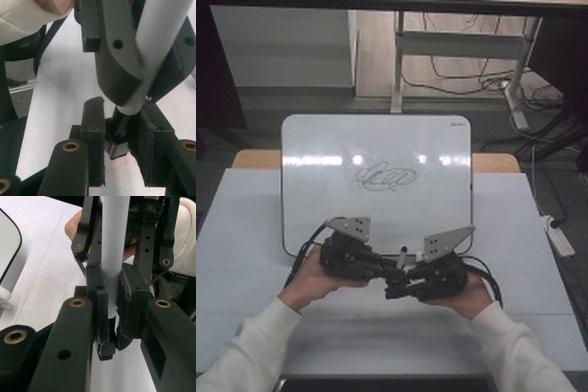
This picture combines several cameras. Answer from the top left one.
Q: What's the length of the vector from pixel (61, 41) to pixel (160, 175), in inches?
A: roughly 14 inches
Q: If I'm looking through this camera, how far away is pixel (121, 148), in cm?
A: The camera is 10 centimeters from pixel (121, 148).
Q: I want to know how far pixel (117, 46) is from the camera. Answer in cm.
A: Estimated at 8 centimeters.
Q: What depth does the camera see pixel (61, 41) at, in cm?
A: That's 38 centimeters.
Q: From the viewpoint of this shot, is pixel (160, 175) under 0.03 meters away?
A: nope
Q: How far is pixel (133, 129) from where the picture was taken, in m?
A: It's about 0.09 meters away.
